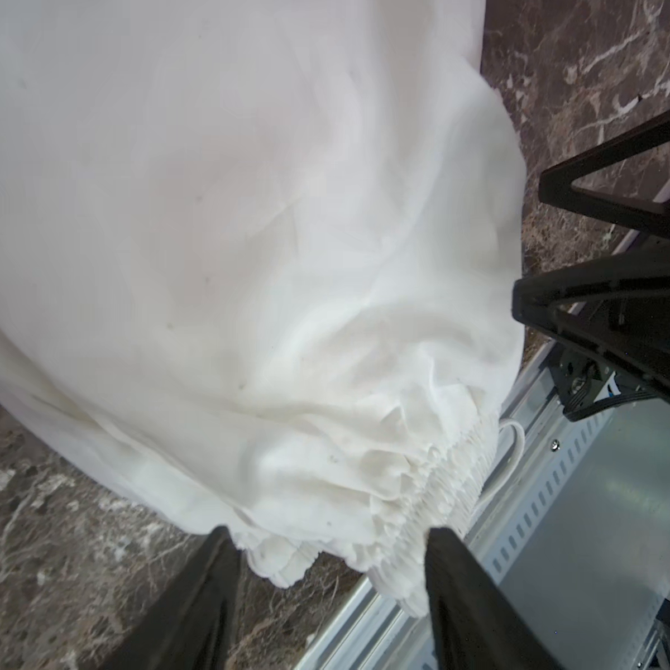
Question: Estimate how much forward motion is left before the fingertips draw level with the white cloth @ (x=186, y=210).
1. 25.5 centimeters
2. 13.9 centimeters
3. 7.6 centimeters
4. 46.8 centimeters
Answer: 3.

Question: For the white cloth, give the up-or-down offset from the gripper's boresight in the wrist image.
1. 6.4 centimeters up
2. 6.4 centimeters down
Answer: 1.

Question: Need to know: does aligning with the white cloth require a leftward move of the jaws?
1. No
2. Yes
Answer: 2.

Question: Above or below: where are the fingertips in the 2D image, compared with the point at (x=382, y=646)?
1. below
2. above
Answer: 2.

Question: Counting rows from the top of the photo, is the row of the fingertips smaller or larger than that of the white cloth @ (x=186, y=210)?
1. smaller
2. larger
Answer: 2.

